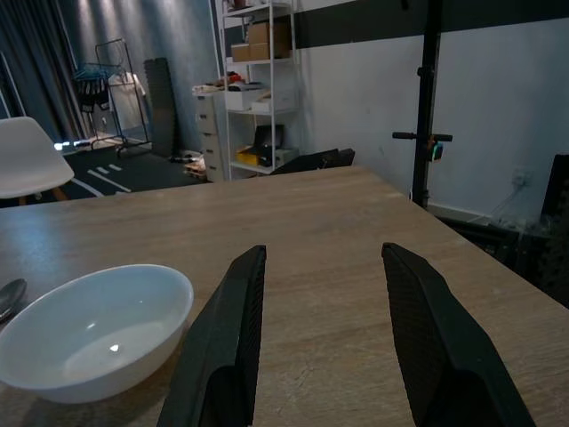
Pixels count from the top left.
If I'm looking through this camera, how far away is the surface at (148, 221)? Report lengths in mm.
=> 599mm
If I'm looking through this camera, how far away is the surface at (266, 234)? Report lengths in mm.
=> 522mm
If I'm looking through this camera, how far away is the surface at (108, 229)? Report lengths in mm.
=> 581mm
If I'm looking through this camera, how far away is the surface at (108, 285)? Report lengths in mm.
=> 345mm
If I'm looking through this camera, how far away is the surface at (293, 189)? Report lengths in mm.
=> 709mm
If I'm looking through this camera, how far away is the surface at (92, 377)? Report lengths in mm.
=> 228mm
